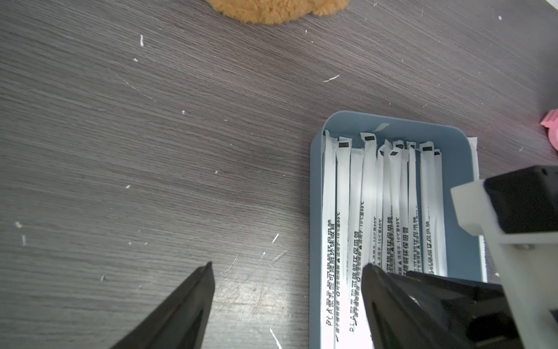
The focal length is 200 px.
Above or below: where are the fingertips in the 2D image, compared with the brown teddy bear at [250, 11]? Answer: below
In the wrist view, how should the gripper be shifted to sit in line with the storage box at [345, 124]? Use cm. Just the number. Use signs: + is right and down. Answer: +6.4, -3.7
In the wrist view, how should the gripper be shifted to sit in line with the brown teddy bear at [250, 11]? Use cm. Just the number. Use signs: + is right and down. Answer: -3.0, -12.9
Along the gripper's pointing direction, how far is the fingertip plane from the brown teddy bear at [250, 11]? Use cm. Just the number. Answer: 16.4
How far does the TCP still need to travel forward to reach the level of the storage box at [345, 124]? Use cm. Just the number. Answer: 13.2
